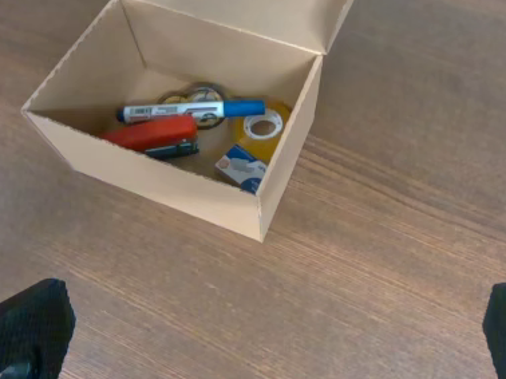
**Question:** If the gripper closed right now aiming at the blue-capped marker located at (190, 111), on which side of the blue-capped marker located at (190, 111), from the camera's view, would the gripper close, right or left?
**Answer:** Right.

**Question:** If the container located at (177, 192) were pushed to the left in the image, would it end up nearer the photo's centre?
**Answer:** No.

